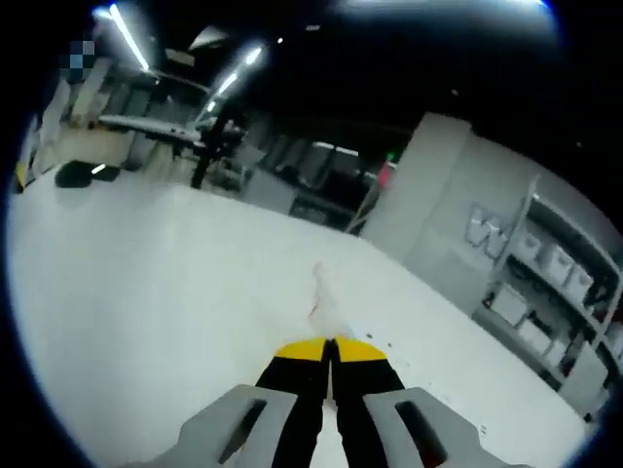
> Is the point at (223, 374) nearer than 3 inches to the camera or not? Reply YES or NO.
NO
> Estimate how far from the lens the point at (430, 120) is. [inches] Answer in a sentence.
The distance from the camera to the point at (430, 120) is 88.0 inches.
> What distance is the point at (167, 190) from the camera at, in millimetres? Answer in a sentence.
Along the camera's viewing axis, the point at (167, 190) is 348 millimetres out.
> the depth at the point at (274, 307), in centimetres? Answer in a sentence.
From the lens, the point at (274, 307) is about 22.5 centimetres away.
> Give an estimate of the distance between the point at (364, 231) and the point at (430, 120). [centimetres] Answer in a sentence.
The point at (364, 231) and the point at (430, 120) sit about 188.2 centimetres from each other.
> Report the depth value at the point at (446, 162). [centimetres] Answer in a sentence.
In camera coordinates, the point at (446, 162) has a depth of 209.9 centimetres.
